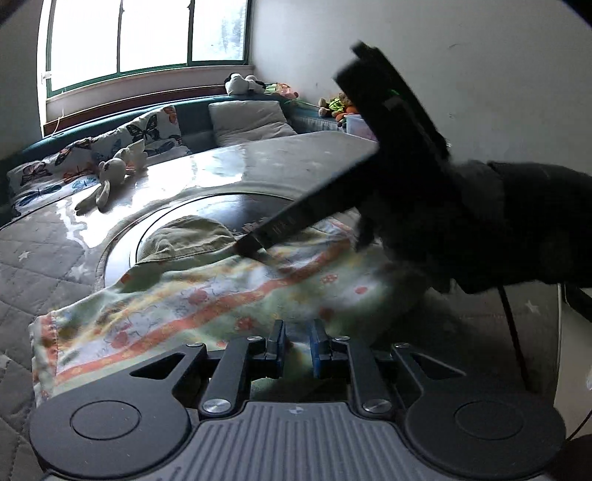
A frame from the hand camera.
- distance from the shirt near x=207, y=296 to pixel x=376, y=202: 12.7 centimeters
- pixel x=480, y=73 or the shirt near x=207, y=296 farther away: pixel x=480, y=73
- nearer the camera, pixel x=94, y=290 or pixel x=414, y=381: pixel x=414, y=381
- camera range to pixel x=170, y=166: 48.2 centimeters
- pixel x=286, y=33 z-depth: 191.2 centimeters
